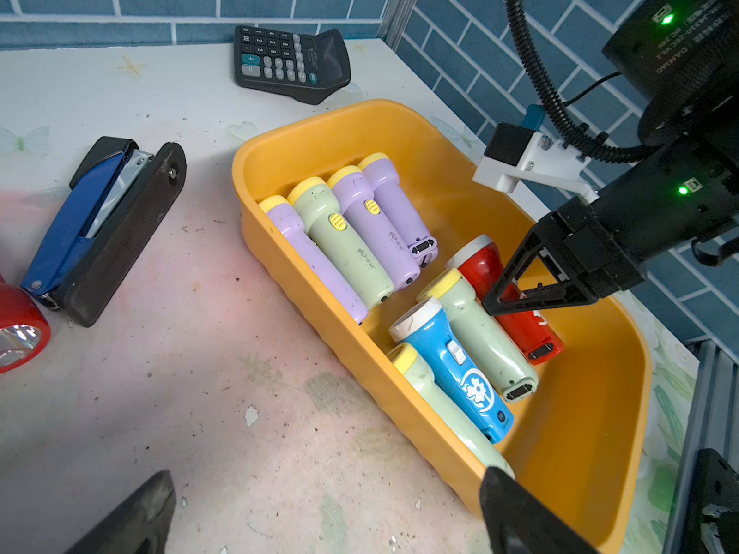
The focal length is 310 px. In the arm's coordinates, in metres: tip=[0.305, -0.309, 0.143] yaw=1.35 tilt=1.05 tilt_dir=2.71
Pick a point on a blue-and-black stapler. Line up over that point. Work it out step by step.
Blue-and-black stapler: at (105, 225)
Where the gripper would land: (260, 486)
Error right in the image: about -0.126 m
Error up in the image: about 0.144 m
Image right, in the arm's axes = (cos(yaw), sin(yaw)) = (cos(1.35), sin(1.35)) = (0.219, 0.976)
Image up, in the arm's axes = (-sin(yaw), cos(yaw)) = (-0.976, 0.219)
Move = error right * image right + error up * image up = -0.126 * (0.219, 0.976) + 0.144 * (-0.976, 0.219) = (-0.168, -0.091) m
Target = tip + move = (0.305, -0.309) + (-0.168, -0.091) = (0.137, -0.400) m
Distance to move = sqrt((-0.168)^2 + (-0.091)^2) = 0.191 m
Lined up before the move (within 0.02 m)? 0.191 >= 0.02, so no
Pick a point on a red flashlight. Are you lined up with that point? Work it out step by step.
Red flashlight: at (529, 328)
Where the gripper would land: (260, 486)
Error right in the image: about 0.227 m
Error up in the image: about 0.117 m
Image right, in the arm's axes = (cos(yaw), sin(yaw)) = (cos(1.35), sin(1.35)) = (0.219, 0.976)
Image up, in the arm's axes = (-sin(yaw), cos(yaw)) = (-0.976, 0.219)
Move = error right * image right + error up * image up = 0.227 * (0.219, 0.976) + 0.117 * (-0.976, 0.219) = (-0.064, 0.247) m
Target = tip + move = (0.305, -0.309) + (-0.064, 0.247) = (0.241, -0.062) m
Distance to move = sqrt((-0.064)^2 + 0.247^2) = 0.255 m
Lined up (within 0.02 m)? 0.255 >= 0.02, so no
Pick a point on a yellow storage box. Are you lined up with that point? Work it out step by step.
Yellow storage box: at (373, 119)
Where the gripper would land: (260, 486)
Error right in the image: about 0.075 m
Error up in the image: about 0.311 m
Image right, in the arm's axes = (cos(yaw), sin(yaw)) = (cos(1.35), sin(1.35)) = (0.219, 0.976)
Image up, in the arm's axes = (-sin(yaw), cos(yaw)) = (-0.976, 0.219)
Move = error right * image right + error up * image up = 0.075 * (0.219, 0.976) + 0.311 * (-0.976, 0.219) = (-0.287, 0.141) m
Target = tip + move = (0.305, -0.309) + (-0.287, 0.141) = (0.018, -0.168) m
Distance to move = sqrt((-0.287)^2 + 0.141^2) = 0.320 m
Lined up (within 0.02 m)? 0.320 >= 0.02, so no
